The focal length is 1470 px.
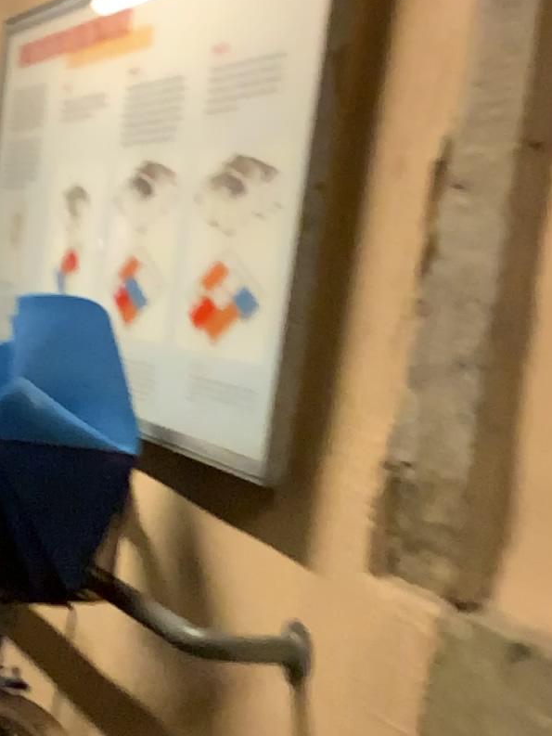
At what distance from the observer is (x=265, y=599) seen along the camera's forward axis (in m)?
2.20

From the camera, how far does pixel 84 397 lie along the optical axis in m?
2.36

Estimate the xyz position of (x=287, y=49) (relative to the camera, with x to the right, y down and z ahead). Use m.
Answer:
(0.02, -0.48, 2.24)

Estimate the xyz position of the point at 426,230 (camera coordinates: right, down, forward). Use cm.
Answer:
(20, -18, 197)

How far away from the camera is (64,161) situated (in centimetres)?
319

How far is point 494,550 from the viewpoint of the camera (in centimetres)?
181

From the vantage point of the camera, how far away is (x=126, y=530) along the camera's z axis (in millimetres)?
2571

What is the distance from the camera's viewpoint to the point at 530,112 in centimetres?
184

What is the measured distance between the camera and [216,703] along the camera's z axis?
232cm

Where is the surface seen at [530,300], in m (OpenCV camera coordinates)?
(0.31, -0.08, 1.80)

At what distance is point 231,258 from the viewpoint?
2.35 meters

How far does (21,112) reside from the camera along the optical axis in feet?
11.6
